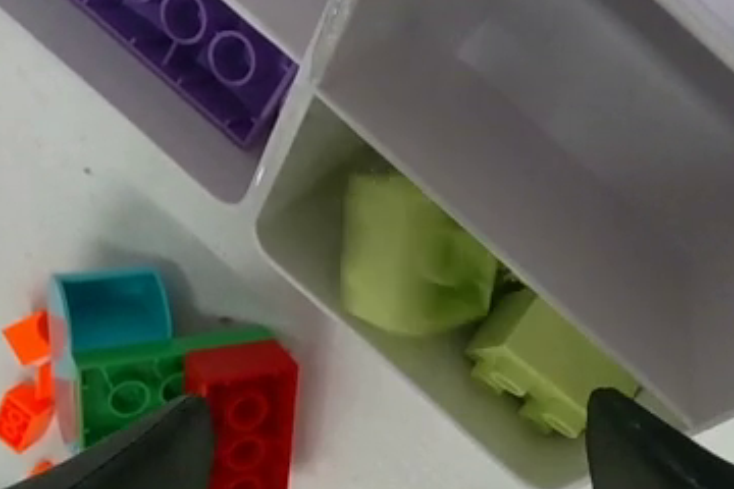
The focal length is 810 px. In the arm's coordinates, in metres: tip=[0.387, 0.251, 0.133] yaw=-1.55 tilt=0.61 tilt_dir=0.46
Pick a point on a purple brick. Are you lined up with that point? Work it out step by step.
Purple brick: pixel (176, 25)
Spot straight below the gripper: (463, 323)
Gap right in the picture ≈ -0.076 m
Gap up in the picture ≈ 0.069 m
Picture right, in the arm's axes = (cos(yaw), sin(yaw)) = (cos(-1.55), sin(-1.55)) = (0.021, -1.000)
Picture up, in the arm's axes = (-sin(yaw), cos(yaw)) = (1.000, 0.021)
Move = gap right * picture right + gap up * picture up = -0.076 * (0.021, -1.000) + 0.069 * (1.000, 0.021) = (0.067, 0.077) m
Target = tip + move = (0.387, 0.251) + (0.067, 0.077) = (0.454, 0.328) m
Distance to move = sqrt(0.067^2 + 0.077^2) = 0.102 m
Lined up (within 0.02 m)? 0.102 >= 0.02, so no
